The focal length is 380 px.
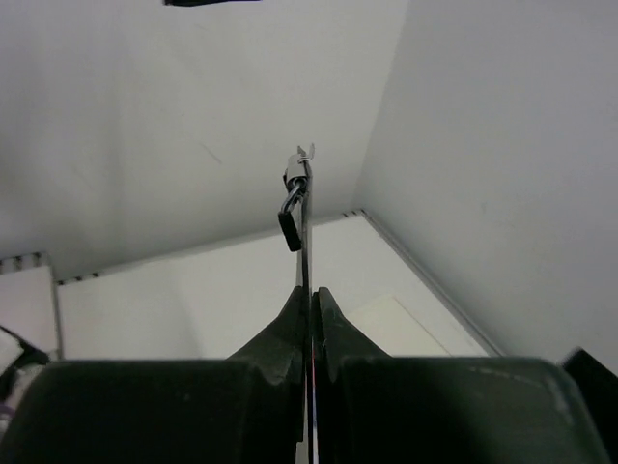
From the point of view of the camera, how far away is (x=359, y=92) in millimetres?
891

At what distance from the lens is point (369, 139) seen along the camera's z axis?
1.01 m

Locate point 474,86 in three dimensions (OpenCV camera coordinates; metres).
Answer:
(0.309, -0.284, 0.723)

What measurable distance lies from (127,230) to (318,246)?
0.42 meters

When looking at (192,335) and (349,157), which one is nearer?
(192,335)

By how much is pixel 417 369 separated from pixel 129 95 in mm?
745

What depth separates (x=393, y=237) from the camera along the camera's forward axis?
99.2 cm

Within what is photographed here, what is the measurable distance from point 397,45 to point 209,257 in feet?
2.08

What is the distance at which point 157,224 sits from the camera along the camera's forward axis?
85.2cm

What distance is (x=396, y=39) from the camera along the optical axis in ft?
2.77

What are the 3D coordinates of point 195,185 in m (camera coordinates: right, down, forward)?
(-0.260, -0.109, 0.836)

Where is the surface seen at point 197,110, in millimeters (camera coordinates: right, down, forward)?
(-224, -239, 730)

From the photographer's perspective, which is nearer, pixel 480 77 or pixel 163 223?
pixel 480 77

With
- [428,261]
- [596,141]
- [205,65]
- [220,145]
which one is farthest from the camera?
[428,261]

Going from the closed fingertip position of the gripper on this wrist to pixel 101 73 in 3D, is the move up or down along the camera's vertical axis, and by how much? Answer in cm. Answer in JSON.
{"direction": "up", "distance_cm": 28.4}

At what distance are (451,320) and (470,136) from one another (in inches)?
14.79

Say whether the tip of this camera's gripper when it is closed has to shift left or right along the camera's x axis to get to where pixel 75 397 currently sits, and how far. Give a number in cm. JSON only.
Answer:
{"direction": "left", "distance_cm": 1.8}

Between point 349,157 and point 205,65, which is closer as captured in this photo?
point 205,65

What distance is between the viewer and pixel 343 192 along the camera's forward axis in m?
1.09

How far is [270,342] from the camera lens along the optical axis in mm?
89

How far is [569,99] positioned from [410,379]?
0.72m

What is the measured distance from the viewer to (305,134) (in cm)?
89.3

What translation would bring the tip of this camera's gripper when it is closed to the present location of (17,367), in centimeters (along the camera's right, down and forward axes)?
(-33.2, 12.7, 27.5)

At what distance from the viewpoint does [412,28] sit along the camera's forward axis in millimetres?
817

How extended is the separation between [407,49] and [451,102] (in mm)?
173

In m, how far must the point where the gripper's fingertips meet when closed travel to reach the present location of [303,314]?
0.04

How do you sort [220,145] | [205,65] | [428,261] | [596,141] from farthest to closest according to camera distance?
[428,261] → [220,145] → [205,65] → [596,141]
